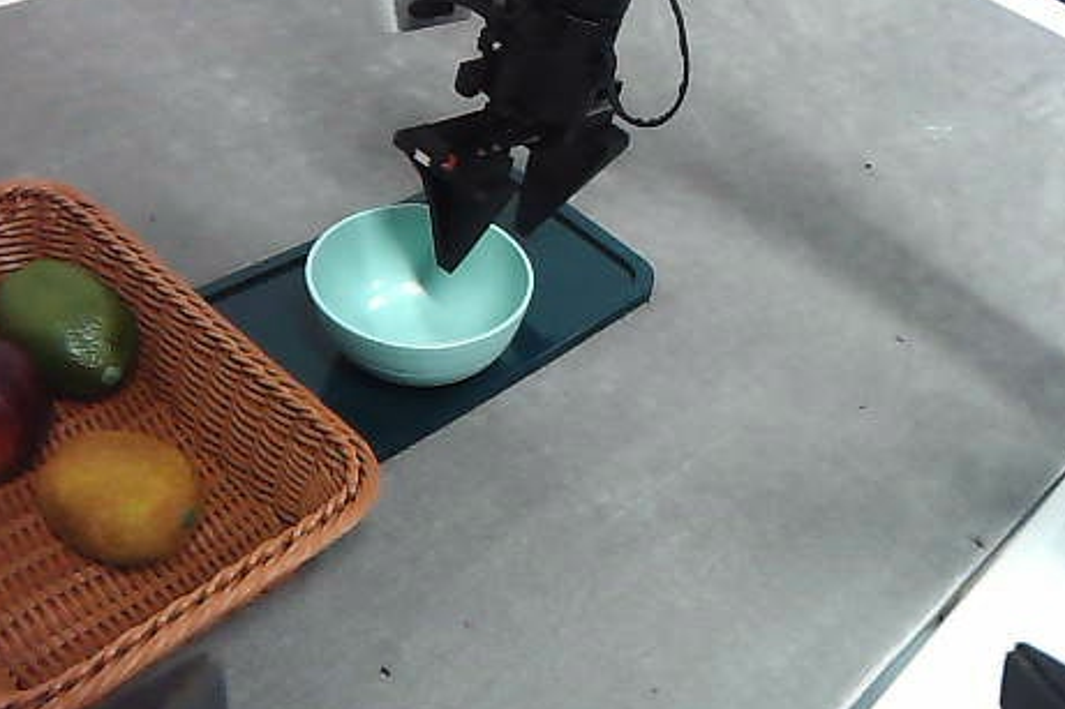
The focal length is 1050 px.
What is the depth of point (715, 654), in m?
0.499
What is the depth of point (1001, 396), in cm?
65.6
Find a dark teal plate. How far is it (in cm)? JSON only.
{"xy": [590, 282], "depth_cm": 66.6}
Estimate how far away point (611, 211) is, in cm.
72.7
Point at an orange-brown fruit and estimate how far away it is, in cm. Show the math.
Position in the image: (116, 497)
Opposite edges: (47, 457), (188, 532)
Span in the image = sqrt((188 - 47)**2 + (532 - 457)**2) = 160 px
Actual span ~ 6.7 cm
Depth = focal length * actual span / span in the image = 1050 * 6.7 / 160 = 44.0 cm
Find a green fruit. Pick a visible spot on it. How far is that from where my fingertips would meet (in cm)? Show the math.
Where the fingertips would meet: at (626, 677), depth ~ 12.3 cm
Green fruit: at (65, 324), depth ~ 50.0 cm
Ahead = object depth - fingertip depth = 50.0 - 12.3 = 37.7 cm
Right of the fingertips ~ -26.3 cm
Down from the fingertips ~ -7.8 cm
Straight-line distance = sqrt(ahead**2 + right**2 + down**2) = sqrt(37.7**2 + (-26.3)**2 + (-7.8)**2) = 46.6 cm
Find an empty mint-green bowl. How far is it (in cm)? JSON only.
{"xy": [416, 294], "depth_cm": 62.3}
